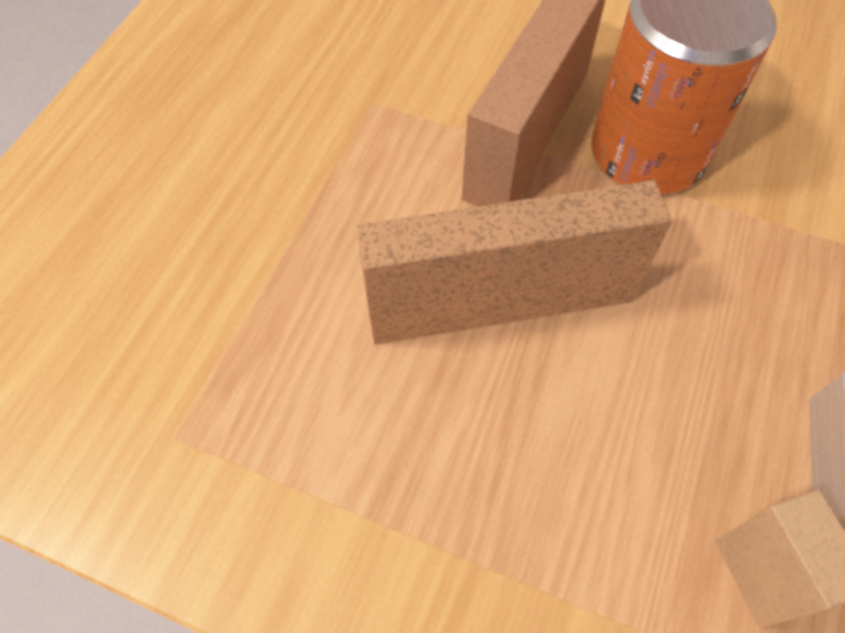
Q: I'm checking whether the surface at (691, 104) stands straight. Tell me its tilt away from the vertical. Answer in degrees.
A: 0°
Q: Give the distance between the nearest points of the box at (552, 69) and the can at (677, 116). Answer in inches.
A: 0.9 in
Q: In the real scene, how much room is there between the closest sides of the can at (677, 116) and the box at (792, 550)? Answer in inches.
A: 7.8 in
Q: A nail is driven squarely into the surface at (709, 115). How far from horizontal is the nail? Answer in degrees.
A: 0°
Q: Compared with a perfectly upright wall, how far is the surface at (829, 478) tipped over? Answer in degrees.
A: 0°
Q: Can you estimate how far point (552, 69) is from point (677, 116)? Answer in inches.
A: 2.8 in
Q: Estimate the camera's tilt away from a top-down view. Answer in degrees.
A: 29°
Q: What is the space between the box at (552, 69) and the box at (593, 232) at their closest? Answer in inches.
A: 1.8 in
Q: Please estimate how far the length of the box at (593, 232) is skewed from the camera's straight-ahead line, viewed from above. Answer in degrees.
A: 80°
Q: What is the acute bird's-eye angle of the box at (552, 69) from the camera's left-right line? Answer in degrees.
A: 63°
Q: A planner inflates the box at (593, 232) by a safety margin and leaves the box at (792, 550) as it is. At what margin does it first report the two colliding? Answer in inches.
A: 5.2 in
